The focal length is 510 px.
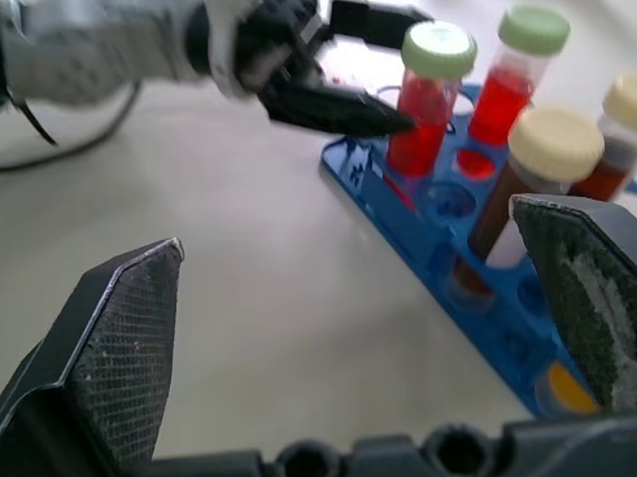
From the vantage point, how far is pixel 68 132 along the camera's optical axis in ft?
1.083

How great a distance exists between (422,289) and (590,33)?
41.7 centimetres

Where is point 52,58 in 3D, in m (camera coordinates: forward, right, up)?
(0.268, -0.143, 0.097)

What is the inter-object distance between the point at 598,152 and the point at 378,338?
5.36 inches

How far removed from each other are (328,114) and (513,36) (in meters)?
0.101

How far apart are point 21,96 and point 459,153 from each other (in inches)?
9.99

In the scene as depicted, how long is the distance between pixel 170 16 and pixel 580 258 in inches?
10.00

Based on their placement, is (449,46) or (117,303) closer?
(117,303)

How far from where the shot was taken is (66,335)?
6.7 centimetres

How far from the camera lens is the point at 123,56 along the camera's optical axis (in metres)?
0.277

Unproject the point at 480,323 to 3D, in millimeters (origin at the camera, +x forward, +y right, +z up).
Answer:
(273, 85, -44)

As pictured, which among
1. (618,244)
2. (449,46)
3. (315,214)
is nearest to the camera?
(618,244)

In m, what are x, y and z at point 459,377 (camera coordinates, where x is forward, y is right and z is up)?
(0.264, 0.071, -0.070)

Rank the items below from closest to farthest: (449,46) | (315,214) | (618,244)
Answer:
(618,244) < (449,46) < (315,214)

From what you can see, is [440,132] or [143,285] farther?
[440,132]

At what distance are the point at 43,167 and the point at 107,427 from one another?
28.6 cm

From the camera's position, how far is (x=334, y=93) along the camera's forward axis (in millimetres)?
259

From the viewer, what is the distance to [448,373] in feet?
0.867

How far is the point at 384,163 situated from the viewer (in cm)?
29.5

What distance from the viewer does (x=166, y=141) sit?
13.45 inches

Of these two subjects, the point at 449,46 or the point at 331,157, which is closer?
the point at 449,46

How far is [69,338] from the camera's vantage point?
0.066 m

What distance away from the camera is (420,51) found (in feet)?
0.786
